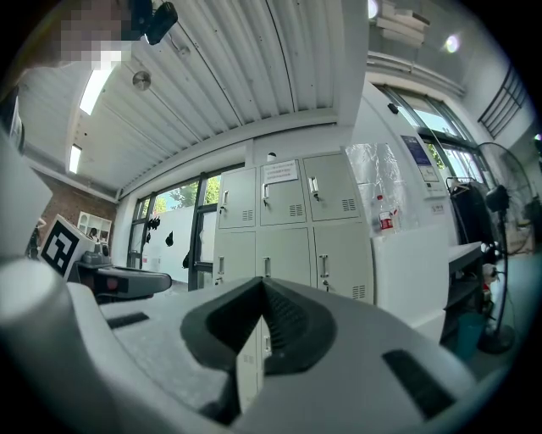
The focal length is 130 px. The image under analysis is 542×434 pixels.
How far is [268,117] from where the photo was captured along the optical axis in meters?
1.45

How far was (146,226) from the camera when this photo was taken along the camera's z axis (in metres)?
2.25

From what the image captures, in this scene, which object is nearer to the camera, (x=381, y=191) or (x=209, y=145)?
(x=381, y=191)

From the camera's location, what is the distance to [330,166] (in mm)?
707

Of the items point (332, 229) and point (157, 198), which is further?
point (157, 198)

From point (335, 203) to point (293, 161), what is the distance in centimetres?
38.0

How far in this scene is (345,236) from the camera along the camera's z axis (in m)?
0.59

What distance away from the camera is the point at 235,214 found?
0.80 metres

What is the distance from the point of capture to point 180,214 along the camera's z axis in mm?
2000

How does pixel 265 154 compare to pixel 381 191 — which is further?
pixel 265 154

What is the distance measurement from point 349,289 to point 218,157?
2.01 metres

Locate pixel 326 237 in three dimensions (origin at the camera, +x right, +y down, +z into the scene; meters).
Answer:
(0.315, 0.106, 0.614)

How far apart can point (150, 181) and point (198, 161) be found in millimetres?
1460

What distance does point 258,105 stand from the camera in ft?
4.21

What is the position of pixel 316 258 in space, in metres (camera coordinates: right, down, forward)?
(0.258, 0.210, 0.601)

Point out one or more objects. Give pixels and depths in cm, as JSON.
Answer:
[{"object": "locker cabinet", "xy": [288, 229], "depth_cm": 68.5}]

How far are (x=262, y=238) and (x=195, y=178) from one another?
2000mm

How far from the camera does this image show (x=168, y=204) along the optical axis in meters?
2.21
